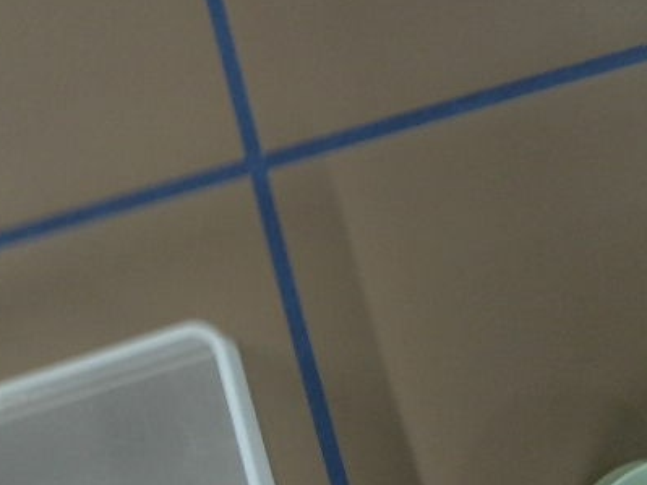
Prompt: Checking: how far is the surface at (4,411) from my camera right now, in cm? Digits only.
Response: 42.5

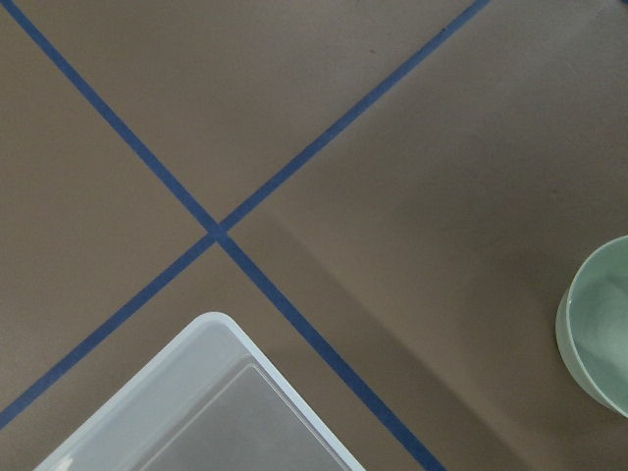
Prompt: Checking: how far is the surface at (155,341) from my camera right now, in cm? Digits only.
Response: 33.2

